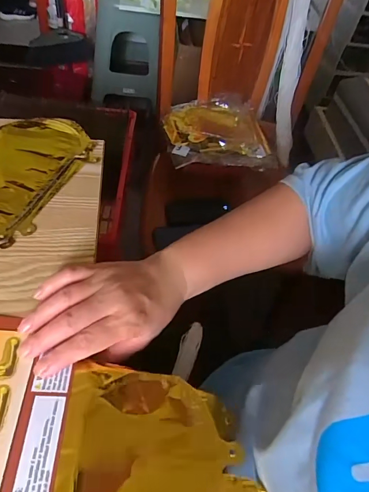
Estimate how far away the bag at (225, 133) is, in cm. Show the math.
Opposite edges: (164, 133), (264, 135)
Actual size ~ 25.9 cm
Size in pixels = sqrt((264 - 164)**2 + (135 - 133)**2) = 100 px
Focal length ~ 370 px
Distance = focal length * actual size / size in pixels = 370 * 25.9 / 100 = 95.8 cm
